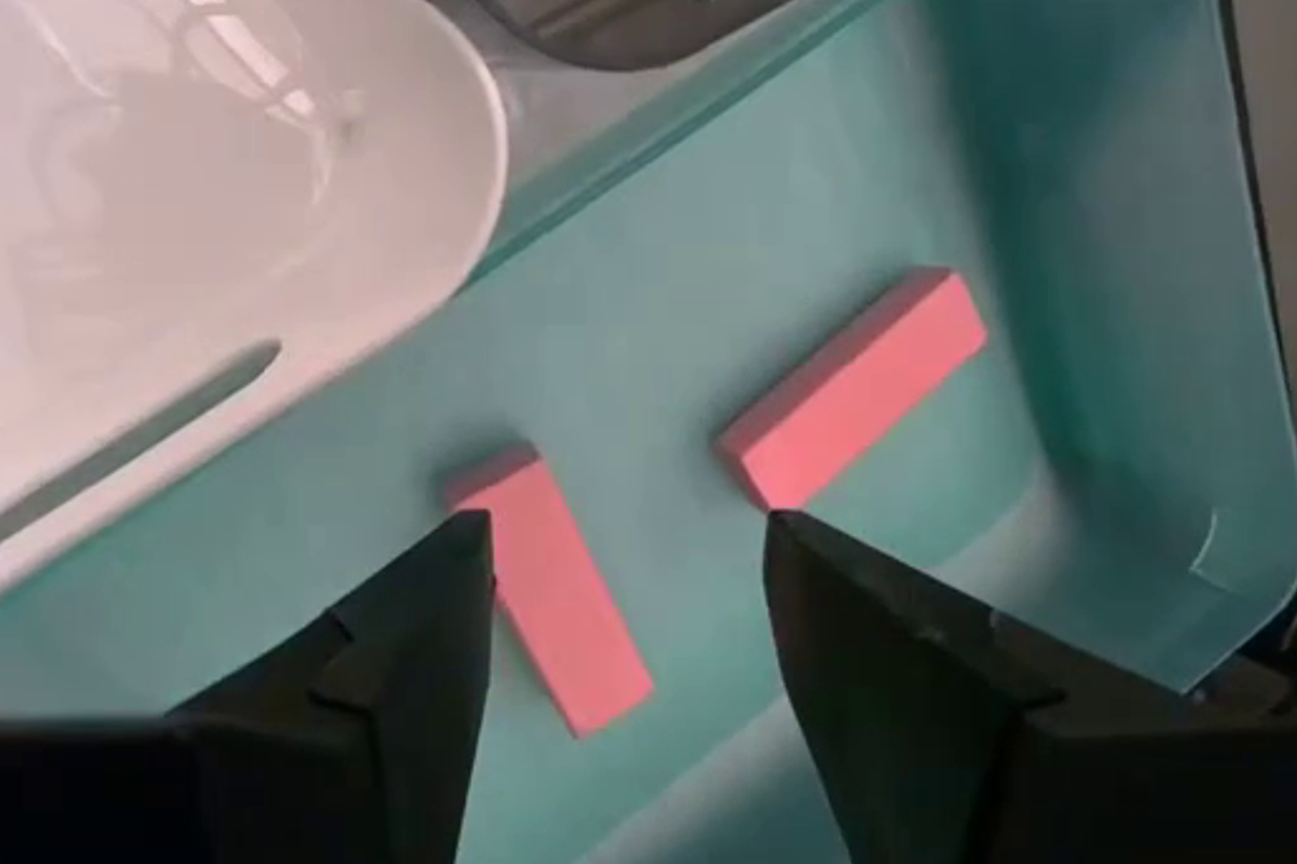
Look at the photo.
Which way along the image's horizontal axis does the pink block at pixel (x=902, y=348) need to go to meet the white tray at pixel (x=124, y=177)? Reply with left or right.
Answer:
left
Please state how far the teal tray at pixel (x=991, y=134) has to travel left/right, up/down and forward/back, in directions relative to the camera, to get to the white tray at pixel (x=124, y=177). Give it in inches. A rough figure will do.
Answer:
left 8 inches / down 1 inch / back 2 inches
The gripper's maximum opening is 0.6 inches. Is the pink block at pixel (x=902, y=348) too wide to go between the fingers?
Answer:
yep
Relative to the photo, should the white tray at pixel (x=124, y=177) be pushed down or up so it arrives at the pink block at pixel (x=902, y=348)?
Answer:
down
